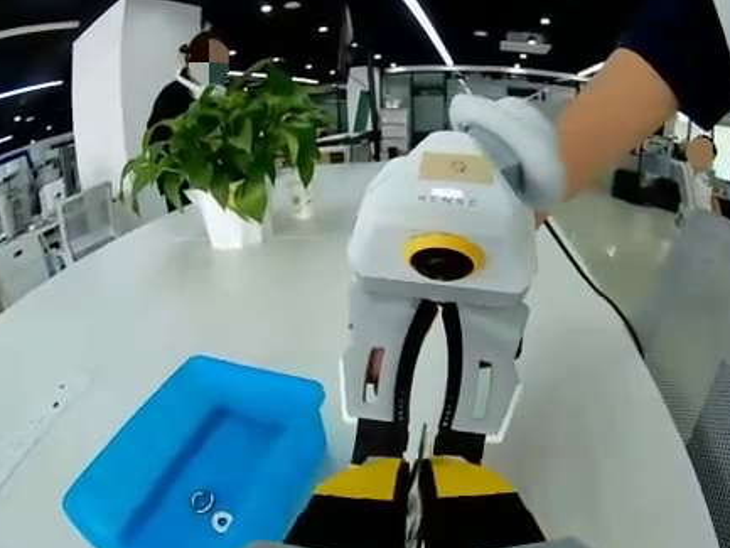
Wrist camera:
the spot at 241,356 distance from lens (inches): 13
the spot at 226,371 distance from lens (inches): 10
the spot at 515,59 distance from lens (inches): 185
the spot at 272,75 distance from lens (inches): 22
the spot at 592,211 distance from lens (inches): 156
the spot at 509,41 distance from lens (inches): 173
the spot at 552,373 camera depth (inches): 11
